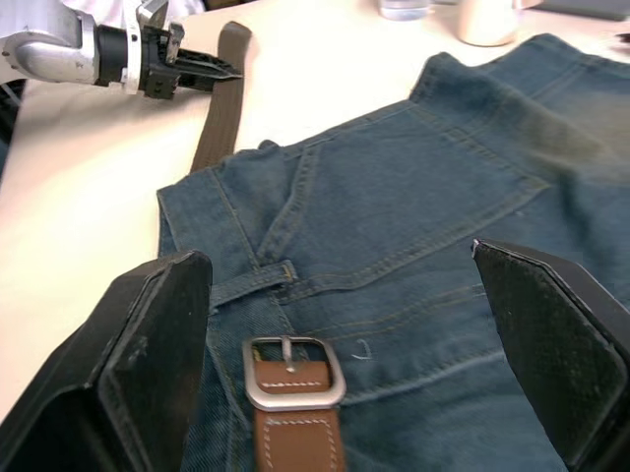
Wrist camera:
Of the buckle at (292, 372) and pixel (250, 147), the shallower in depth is the buckle at (292, 372).
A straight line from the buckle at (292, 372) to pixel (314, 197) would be 15.0 centimeters long.
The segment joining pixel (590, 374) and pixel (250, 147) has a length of 32.3 centimeters.
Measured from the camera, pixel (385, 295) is 22.2 centimeters away.
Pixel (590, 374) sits 6.1 centimeters from the camera.
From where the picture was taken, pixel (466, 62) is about 44.3 centimeters away.
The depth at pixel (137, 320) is 6.3 centimeters.
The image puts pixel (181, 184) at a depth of 29.0 centimeters.
